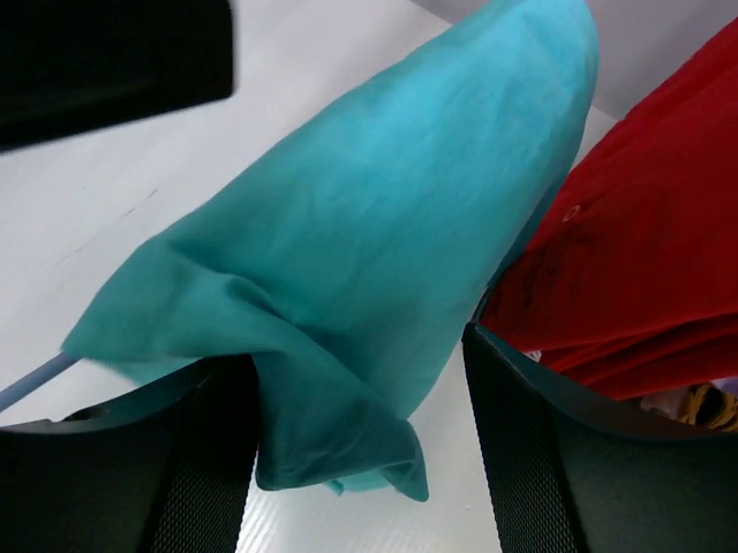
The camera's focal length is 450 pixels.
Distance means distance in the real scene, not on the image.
- how far apart pixel (x=281, y=182) and pixel (x=459, y=351)
A rough figure will do.
- Around 280 millimetres.
- how far apart pixel (x=662, y=186) and pixel (x=148, y=224)
A rough figure will do.
- Around 363 millimetres.
- how far apart pixel (x=250, y=349) and pixel (x=635, y=295)
A rough figure will do.
- Around 170 millimetres.
- is the camera less than 90 millimetres away from pixel (x=635, y=295)
- No
- Could you check which is nearer to the camera, pixel (x=281, y=182) or pixel (x=148, y=224)?
- The nearer one is pixel (x=281, y=182).
